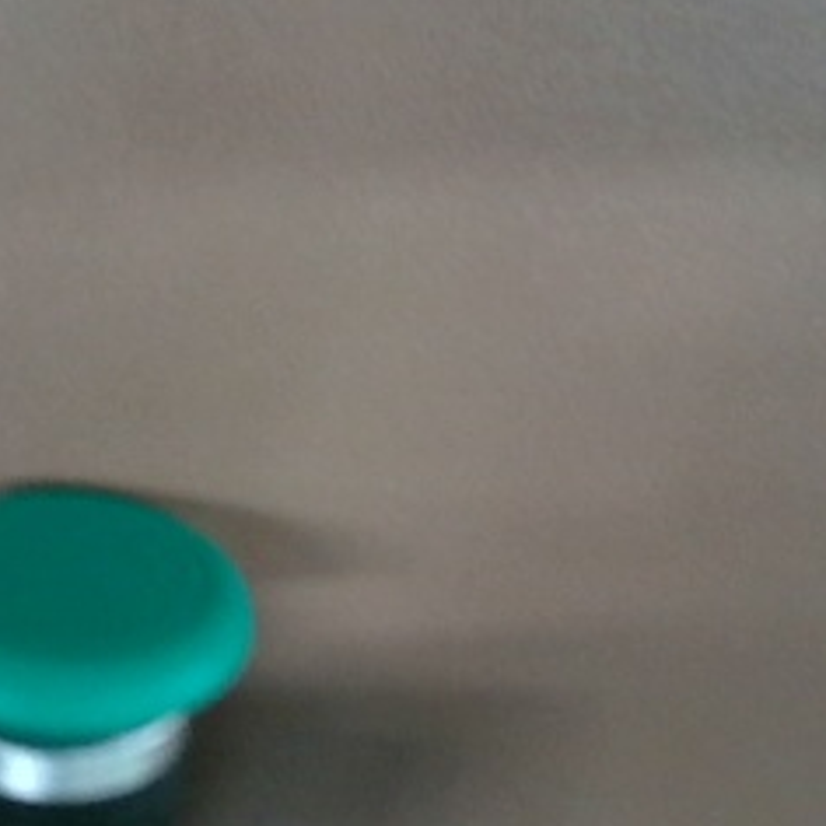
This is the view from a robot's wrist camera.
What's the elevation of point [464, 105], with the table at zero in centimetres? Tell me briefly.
Its height is 0.0 centimetres.

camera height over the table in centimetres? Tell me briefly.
It's 13.8 centimetres up.

